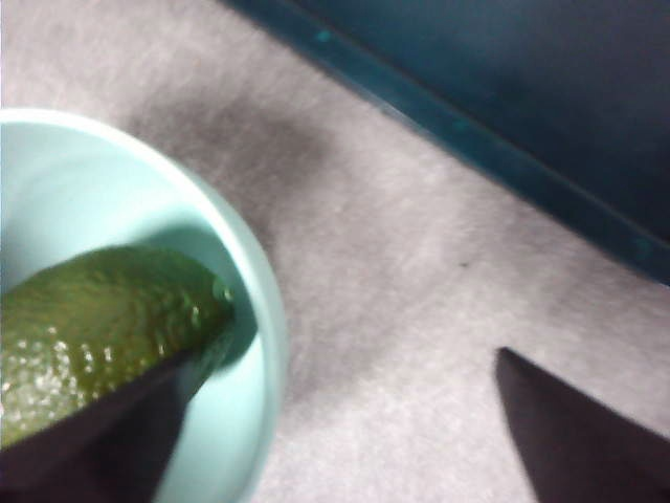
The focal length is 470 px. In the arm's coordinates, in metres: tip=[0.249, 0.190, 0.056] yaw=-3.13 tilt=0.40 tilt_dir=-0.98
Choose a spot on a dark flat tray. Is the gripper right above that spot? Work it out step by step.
Dark flat tray: pixel (503, 63)
Going straight down, the gripper lands at: (367, 336)
Error right in the picture: about 0.040 m
Error up in the picture: about 0.084 m
Picture right, in the arm's axes = (cos(yaw), sin(yaw)) = (cos(-3.13), sin(-3.13)) = (-1.000, -0.012)
Picture up, in the arm's axes = (-sin(yaw), cos(yaw)) = (0.012, -1.000)
Move = error right * picture right + error up * picture up = 0.040 * (-1.000, -0.012) + 0.084 * (0.012, -1.000) = (-0.039, -0.084) m
Goal = tip + move = (0.249, 0.190) + (-0.039, -0.084) = (0.210, 0.106) m
Distance to move = sqrt((-0.039)^2 + (-0.084)^2) = 0.093 m
Lined up (within 0.02 m)? 0.093 >= 0.02, so no
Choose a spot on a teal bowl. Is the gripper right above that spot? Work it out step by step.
Teal bowl: pixel (263, 294)
Going straight down, the gripper lands at: (367, 336)
Error right in the picture: about -0.013 m
Error up in the picture: about 0.020 m
Picture right, in the arm's axes = (cos(yaw), sin(yaw)) = (cos(-3.13), sin(-3.13)) = (-1.000, -0.012)
Picture up, in the arm's axes = (-sin(yaw), cos(yaw)) = (0.012, -1.000)
Move = error right * picture right + error up * picture up = -0.013 * (-1.000, -0.012) + 0.020 * (0.012, -1.000) = (0.013, -0.020) m
Goal = tip + move = (0.249, 0.190) + (0.013, -0.020) = (0.262, 0.170) m
Distance to move = sqrt(0.013^2 + (-0.020)^2) = 0.024 m
Lined up (within 0.02 m)? 0.024 >= 0.02, so no
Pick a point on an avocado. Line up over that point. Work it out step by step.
Avocado: pixel (95, 326)
Going straight down, the gripper lands at: (367, 336)
Error right in the picture: about -0.053 m
Error up in the picture: about 0.013 m
Picture right, in the arm's axes = (cos(yaw), sin(yaw)) = (cos(-3.13), sin(-3.13)) = (-1.000, -0.012)
Picture up, in the arm's axes = (-sin(yaw), cos(yaw)) = (0.012, -1.000)
Move = error right * picture right + error up * picture up = -0.053 * (-1.000, -0.012) + 0.013 * (0.012, -1.000) = (0.053, -0.012) m
Goal = tip + move = (0.249, 0.190) + (0.053, -0.012) = (0.302, 0.178) m
Distance to move = sqrt(0.053^2 + (-0.012)^2) = 0.054 m
Lined up before moving (within 0.02 m)? 0.054 >= 0.02, so no
